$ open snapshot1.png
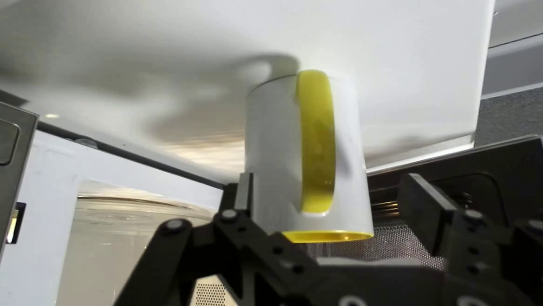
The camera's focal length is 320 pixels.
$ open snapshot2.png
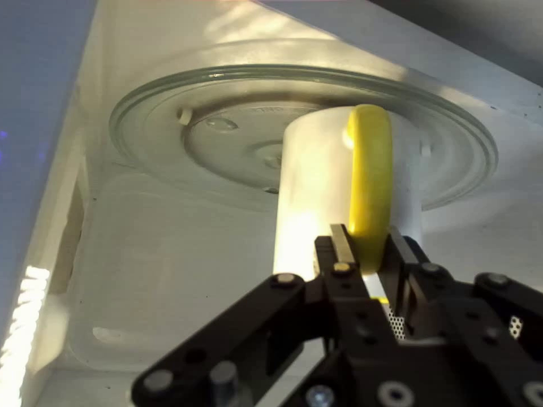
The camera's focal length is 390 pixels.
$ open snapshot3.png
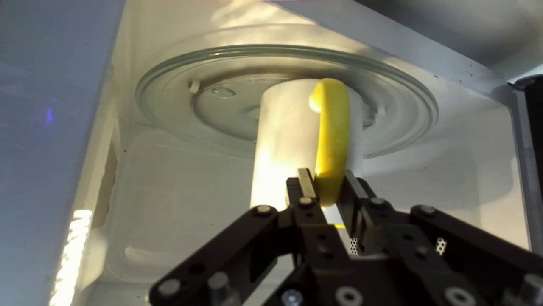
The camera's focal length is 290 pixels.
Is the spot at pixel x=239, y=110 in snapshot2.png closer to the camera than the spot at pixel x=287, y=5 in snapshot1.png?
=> no
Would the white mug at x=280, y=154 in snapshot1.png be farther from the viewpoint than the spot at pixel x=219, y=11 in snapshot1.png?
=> yes
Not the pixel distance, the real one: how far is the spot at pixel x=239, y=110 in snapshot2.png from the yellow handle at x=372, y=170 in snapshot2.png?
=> 0.106 m
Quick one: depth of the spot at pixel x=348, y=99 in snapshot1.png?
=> 0.206 m
